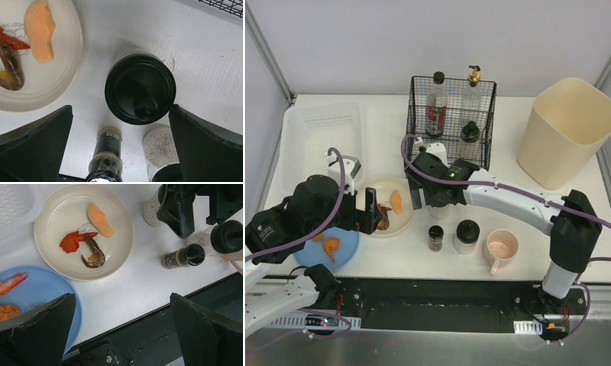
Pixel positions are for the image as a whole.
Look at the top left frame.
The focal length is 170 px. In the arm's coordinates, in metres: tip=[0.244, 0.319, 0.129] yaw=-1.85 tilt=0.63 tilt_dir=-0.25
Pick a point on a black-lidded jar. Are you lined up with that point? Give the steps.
Black-lidded jar: pixel (139, 87)
Going straight down, the gripper lands at: (121, 108)
Offset right in the image ~ 0.015 m
Offset up in the image ~ 0.019 m
Image right, in the arm's axes = (cos(yaw), sin(yaw)) = (cos(-1.85), sin(-1.85)) = (-0.276, -0.961)
Image up, in the arm's axes = (-sin(yaw), cos(yaw)) = (0.961, -0.276)
Move = offset right * image right + offset up * image up = 0.015 * (-0.276, -0.961) + 0.019 * (0.961, -0.276) = (0.014, -0.020) m
New position = tip + move = (0.244, 0.319) + (0.014, -0.020) = (0.258, 0.299) m
Length of the move = sqrt(0.014**2 + (-0.020)**2) = 0.024 m
Lined up (within 0.02 m)? 0.024 >= 0.02, so no
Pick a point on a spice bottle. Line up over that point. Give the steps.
Spice bottle: pixel (107, 158)
Going straight down, the gripper lands at: (121, 108)
Offset right in the image ~ -0.018 m
Offset up in the image ~ -0.075 m
Image right, in the arm's axes = (cos(yaw), sin(yaw)) = (cos(-1.85), sin(-1.85)) = (-0.276, -0.961)
Image up, in the arm's axes = (-sin(yaw), cos(yaw)) = (0.961, -0.276)
Move = offset right * image right + offset up * image up = -0.018 * (-0.276, -0.961) + (-0.075) * (0.961, -0.276) = (-0.067, 0.038) m
New position = tip + move = (0.244, 0.319) + (-0.067, 0.038) = (0.177, 0.357) m
Length of the move = sqrt((-0.067)**2 + 0.038**2) = 0.077 m
Lined up to begin with (within 0.02 m)? 0.077 >= 0.02, so no
